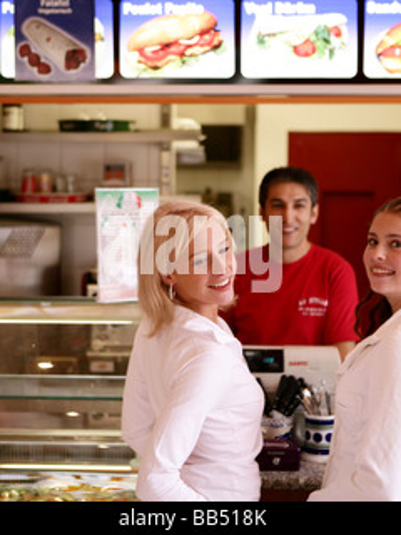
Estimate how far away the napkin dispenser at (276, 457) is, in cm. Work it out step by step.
Endpoints: (256, 458), (301, 458)
Real size: about 12.9 cm
Size in pixels = 301 - 256 = 45 px
Focal length: about 820 px
Depth = focal length * real size / size in pixels = 820 * 12.9 / 45 = 235.1 cm
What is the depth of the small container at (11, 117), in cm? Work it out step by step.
Endpoints: (13, 103), (13, 131)
Real size: about 20.3 cm
Size in pixels = 131 - 103 = 28 px
Depth = focal length * real size / size in pixels = 820 * 20.3 / 28 = 594.5 cm
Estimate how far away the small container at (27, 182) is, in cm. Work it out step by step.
Endpoints: (29, 169), (29, 194)
Real size: about 18.4 cm
Size in pixels = 194 - 169 = 25 px
Depth = focal length * real size / size in pixels = 820 * 18.4 / 25 = 603.5 cm
